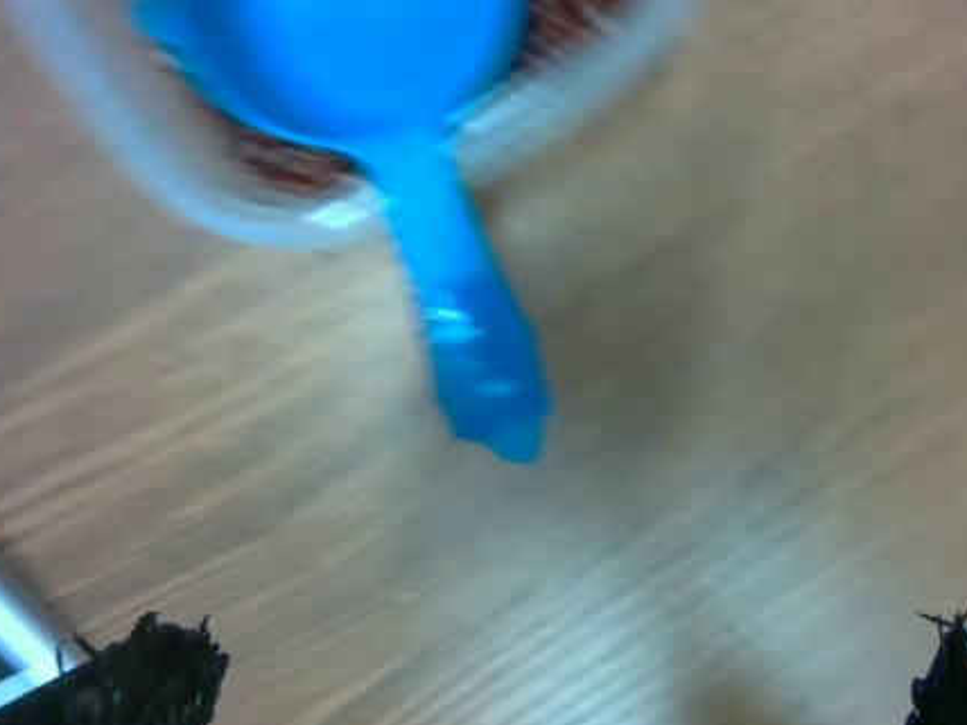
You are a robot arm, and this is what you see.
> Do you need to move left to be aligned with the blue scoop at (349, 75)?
yes
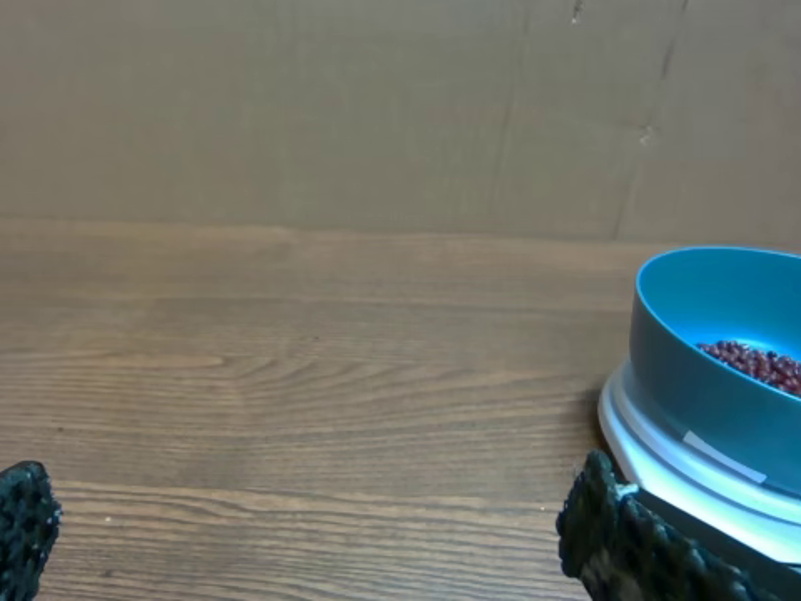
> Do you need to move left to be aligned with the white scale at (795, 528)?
no
